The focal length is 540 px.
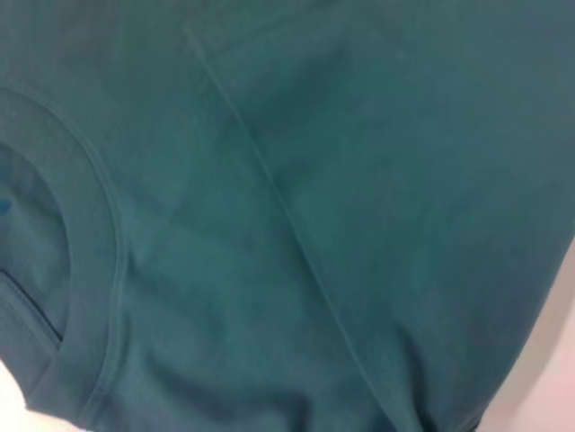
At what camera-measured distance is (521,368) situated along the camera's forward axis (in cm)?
20.8

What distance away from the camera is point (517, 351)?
207 millimetres

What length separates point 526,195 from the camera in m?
0.210

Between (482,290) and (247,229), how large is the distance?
0.097 m

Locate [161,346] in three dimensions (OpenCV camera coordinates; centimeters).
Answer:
(-5.6, 5.5, 23.1)

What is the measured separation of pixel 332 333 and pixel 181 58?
136 millimetres

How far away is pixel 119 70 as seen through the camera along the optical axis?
248mm

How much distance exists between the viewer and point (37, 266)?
0.249 metres

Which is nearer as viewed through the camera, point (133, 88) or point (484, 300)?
point (484, 300)

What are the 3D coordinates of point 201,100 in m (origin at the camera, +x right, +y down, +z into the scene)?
(-0.040, -0.051, 0.239)

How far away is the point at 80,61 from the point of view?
25.3 centimetres

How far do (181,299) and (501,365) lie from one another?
5.12 inches

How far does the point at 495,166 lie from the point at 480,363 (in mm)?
75

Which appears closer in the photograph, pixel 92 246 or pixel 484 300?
pixel 484 300

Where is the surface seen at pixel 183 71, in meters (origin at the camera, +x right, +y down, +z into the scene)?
(-0.048, -0.065, 0.242)

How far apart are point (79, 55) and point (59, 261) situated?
0.095 meters

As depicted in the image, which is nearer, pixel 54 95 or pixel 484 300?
pixel 484 300

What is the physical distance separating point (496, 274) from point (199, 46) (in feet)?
0.515

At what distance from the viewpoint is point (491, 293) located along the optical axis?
0.210 meters

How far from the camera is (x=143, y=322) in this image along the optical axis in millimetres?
234

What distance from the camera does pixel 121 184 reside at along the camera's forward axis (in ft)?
0.796
